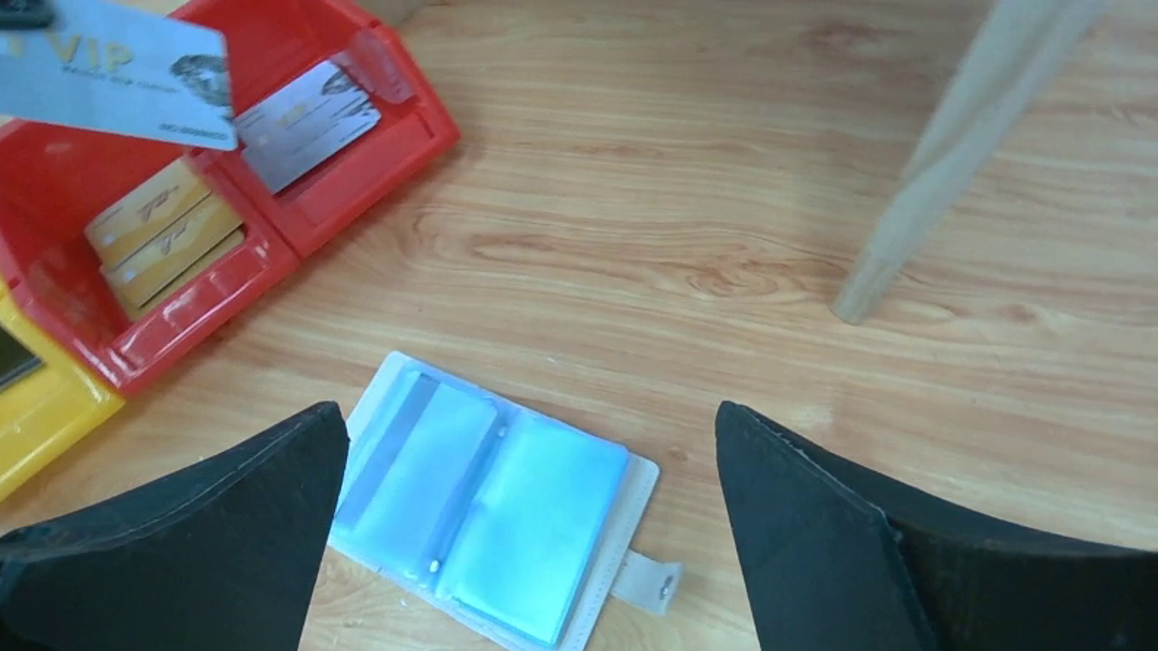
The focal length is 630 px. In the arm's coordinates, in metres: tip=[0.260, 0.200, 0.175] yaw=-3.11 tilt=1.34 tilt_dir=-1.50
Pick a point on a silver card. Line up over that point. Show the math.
Silver card: pixel (100, 70)
Where the gripper would land: (583, 536)
Error right in the picture ≈ -0.157 m
Error up in the picture ≈ 0.149 m
Picture right, in the arm's axes = (cos(yaw), sin(yaw)) = (cos(-3.11), sin(-3.11)) = (-1.000, -0.032)
Picture up, in the arm's axes = (-sin(yaw), cos(yaw)) = (0.032, -1.000)
Move = error right × picture right + error up × picture up = -0.157 × (-1.000, -0.032) + 0.149 × (0.032, -1.000) = (0.162, -0.144) m
Target = tip + move = (0.260, 0.200) + (0.162, -0.144) = (0.422, 0.056) m
Distance to move = √(0.162² + (-0.144)²) = 0.217 m
Lined up to begin with (within 0.02 m)? 0.217 ≥ 0.02, so no
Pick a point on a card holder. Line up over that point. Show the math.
Card holder: pixel (532, 534)
Where the gripper would land: (583, 536)
Error right in the picture ≈ -0.023 m
Error up in the picture ≈ 0.002 m
Picture right, in the arm's axes = (cos(yaw), sin(yaw)) = (cos(-3.11), sin(-3.11)) = (-1.000, -0.032)
Picture up, in the arm's axes = (-sin(yaw), cos(yaw)) = (0.032, -1.000)
Move = error right × picture right + error up × picture up = -0.023 × (-1.000, -0.032) + 0.002 × (0.032, -1.000) = (0.023, -0.001) m
Target = tip + move = (0.260, 0.200) + (0.023, -0.001) = (0.283, 0.199) m
Distance to move = √(0.023² + (-0.001)²) = 0.023 m
Lined up to begin with (within 0.02 m)? 0.023 ≥ 0.02, so no
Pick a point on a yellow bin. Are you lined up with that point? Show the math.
Yellow bin: pixel (5, 439)
Where the gripper would land: (583, 536)
Error right in the picture ≈ -0.293 m
Error up in the picture ≈ 0.051 m
Picture right, in the arm's axes = (cos(yaw), sin(yaw)) = (cos(-3.11), sin(-3.11)) = (-1.000, -0.032)
Picture up, in the arm's axes = (-sin(yaw), cos(yaw)) = (0.032, -1.000)
Move = error right × picture right + error up × picture up = -0.293 × (-1.000, -0.032) + 0.051 × (0.032, -1.000) = (0.295, -0.042) m
Target = tip + move = (0.260, 0.200) + (0.295, -0.042) = (0.555, 0.158) m
Distance to move = √(0.295² + (-0.042)²) = 0.298 m
Lined up (within 0.02 m)? 0.298 ≥ 0.02, so no
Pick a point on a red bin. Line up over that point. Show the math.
Red bin: pixel (341, 195)
Where the gripper would land: (583, 536)
Error right in the picture ≈ -0.127 m
Error up in the picture ≈ 0.190 m
Picture right, in the arm's axes = (cos(yaw), sin(yaw)) = (cos(-3.11), sin(-3.11)) = (-1.000, -0.032)
Picture up, in the arm's axes = (-sin(yaw), cos(yaw)) = (0.032, -1.000)
Move = error right × picture right + error up × picture up = -0.127 × (-1.000, -0.032) + 0.190 × (0.032, -1.000) = (0.133, -0.186) m
Target = tip + move = (0.260, 0.200) + (0.133, -0.186) = (0.393, 0.014) m
Distance to move = √(0.133² + (-0.186)²) = 0.229 m
Lined up to begin with (within 0.02 m)? 0.229 ≥ 0.02, so no
